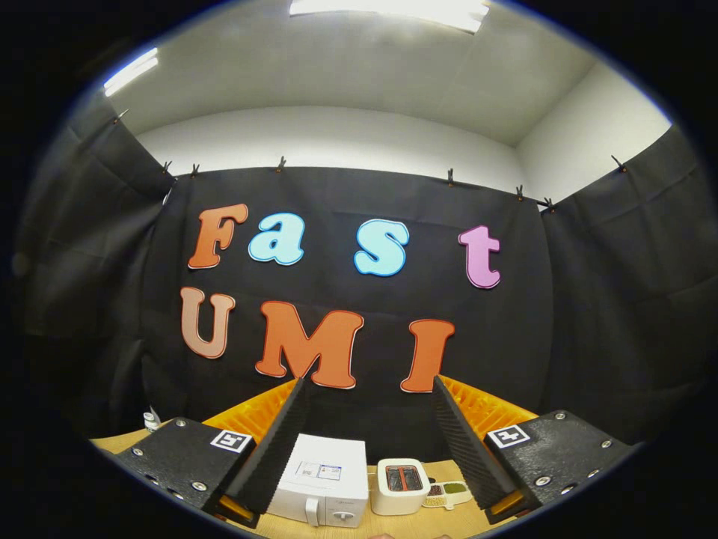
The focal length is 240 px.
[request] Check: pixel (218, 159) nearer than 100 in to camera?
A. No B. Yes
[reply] B
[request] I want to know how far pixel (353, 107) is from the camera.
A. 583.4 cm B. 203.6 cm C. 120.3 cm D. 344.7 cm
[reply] B
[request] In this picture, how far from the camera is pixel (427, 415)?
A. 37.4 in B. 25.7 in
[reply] B
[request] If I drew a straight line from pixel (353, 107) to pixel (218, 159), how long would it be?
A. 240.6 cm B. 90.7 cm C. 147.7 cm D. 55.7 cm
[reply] C
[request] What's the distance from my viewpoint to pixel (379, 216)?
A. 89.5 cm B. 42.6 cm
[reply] A
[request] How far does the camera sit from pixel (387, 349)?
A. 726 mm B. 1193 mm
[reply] A
